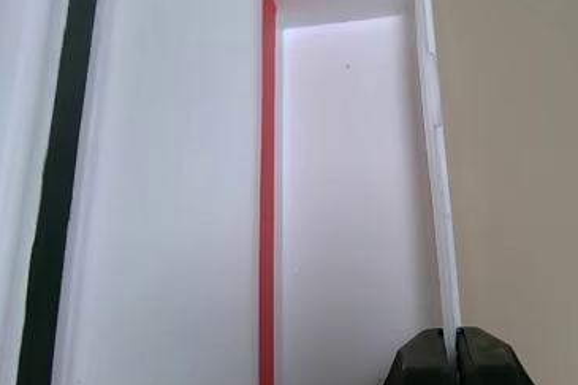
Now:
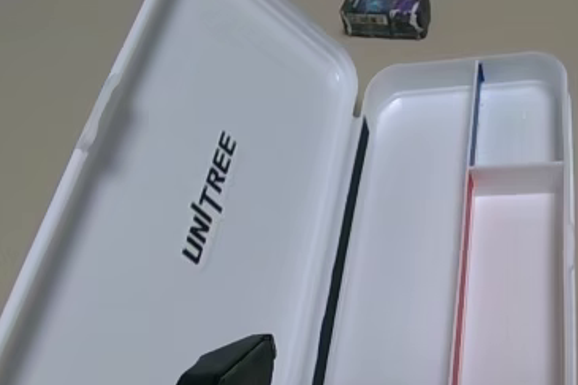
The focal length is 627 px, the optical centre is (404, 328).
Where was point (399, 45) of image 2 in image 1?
out of view
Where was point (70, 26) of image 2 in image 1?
out of view
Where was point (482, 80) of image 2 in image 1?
out of view
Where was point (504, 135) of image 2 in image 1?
out of view
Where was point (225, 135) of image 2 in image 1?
out of view
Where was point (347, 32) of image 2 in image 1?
out of view
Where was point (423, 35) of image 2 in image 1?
out of view
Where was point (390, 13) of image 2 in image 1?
out of view
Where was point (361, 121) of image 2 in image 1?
out of view
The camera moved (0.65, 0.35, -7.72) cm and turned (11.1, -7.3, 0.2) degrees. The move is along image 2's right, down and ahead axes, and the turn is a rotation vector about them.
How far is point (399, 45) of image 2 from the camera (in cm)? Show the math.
Match in image 1: out of view, so can't triangulate
Depth ≈ 30.8 cm
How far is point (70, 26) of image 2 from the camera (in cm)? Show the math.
Match in image 1: out of view, so can't triangulate
Depth ≈ 35.3 cm
